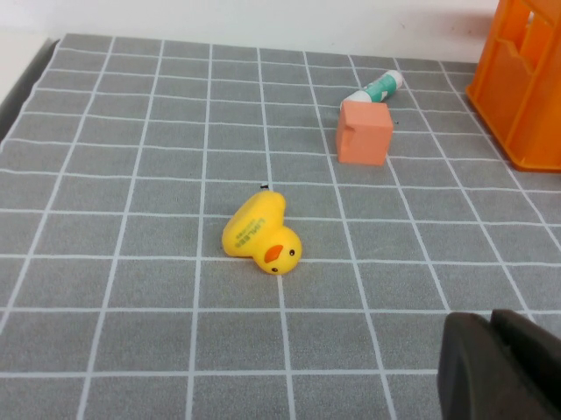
Hey, which is nearer the camera, the point at <351, 209> or the duck at <261, 235>? Use a full sentence.
=> Comparing how far the point at <351, 209> and the duck at <261, 235> are from the camera, the nearer is the duck at <261, 235>.
How far does the camera sit from the point at <559, 324>? Give it in centimetres. No need to be exact. Use a full sentence.
=> Looking through the camera, the point at <559, 324> is about 31 cm away.
Please tell me the depth of the point at <458, 286> as seen from the camera. Give it in centimetres. No need to be exact. Use a full sentence.
=> Seen from the camera, the point at <458, 286> lies at a depth of 33 cm.
Tell me how far into the scene the point at <529, 293> sits, measured from the camera. Give it in centimetres. No need to be exact. Use a full sentence.
=> The camera sees the point at <529, 293> at a depth of 33 cm.
Which one is more in the foreground, the point at <49, 182> or the point at <102, 367>? Use a full sentence.
=> Between the point at <49, 182> and the point at <102, 367>, the one closer to the camera is the point at <102, 367>.
what depth is the point at <280, 260> at
Give it in centimetres. No need to be exact. Use a full sentence.
=> The distance from the camera to the point at <280, 260> is 31 cm.
